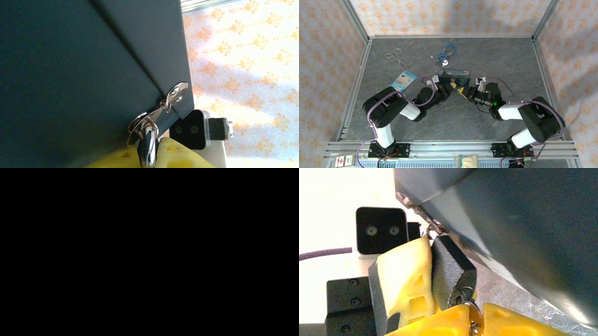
If the gripper were to line up with the padlock near <455, 266>, would it shift left or right?
To grasp the padlock near <455, 266>, the jaws have to slide left.
What's the depth of the padlock near <455, 266> in this frame (mm)? No need to be exact.
The range from the camera to the padlock near <455, 266> is 99 millimeters.
